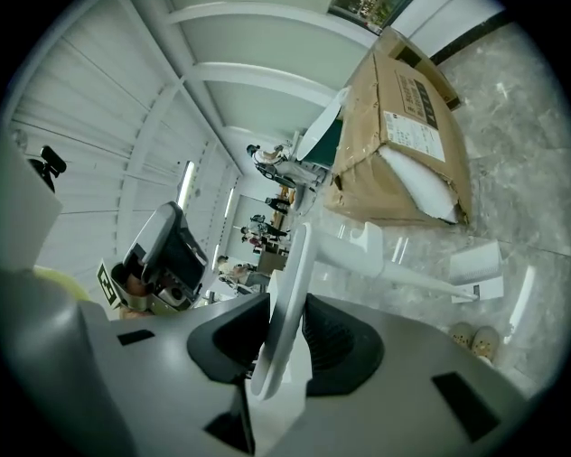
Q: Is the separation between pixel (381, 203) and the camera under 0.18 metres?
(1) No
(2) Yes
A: (1)
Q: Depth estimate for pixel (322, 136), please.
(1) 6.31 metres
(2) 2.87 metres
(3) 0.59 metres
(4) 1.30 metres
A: (4)
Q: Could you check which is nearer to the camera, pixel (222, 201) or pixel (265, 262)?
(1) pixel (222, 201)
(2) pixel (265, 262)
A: (2)
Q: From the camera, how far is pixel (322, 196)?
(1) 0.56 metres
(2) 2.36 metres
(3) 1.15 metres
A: (2)
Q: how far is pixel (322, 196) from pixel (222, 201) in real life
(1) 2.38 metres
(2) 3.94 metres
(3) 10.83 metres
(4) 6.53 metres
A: (2)
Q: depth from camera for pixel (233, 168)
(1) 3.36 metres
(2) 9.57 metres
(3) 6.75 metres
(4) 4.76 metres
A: (4)
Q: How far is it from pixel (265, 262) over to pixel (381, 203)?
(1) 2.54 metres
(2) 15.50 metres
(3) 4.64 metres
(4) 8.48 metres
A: (1)
